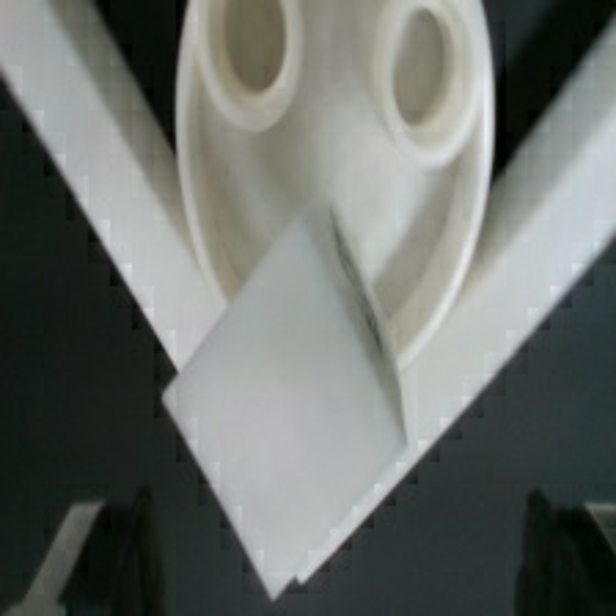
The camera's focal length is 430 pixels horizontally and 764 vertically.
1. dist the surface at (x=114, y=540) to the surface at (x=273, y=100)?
Roughly 10.1 cm.
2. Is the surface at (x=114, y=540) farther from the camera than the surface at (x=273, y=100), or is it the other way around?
The surface at (x=273, y=100).
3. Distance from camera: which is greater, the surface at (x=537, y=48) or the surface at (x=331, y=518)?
The surface at (x=537, y=48).
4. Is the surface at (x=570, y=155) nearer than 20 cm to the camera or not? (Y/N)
Y.
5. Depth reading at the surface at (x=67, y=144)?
Roughly 13.9 cm.
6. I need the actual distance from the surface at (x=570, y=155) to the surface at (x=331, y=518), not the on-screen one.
Roughly 10.9 cm.
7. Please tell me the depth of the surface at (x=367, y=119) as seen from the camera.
Roughly 16.0 cm.
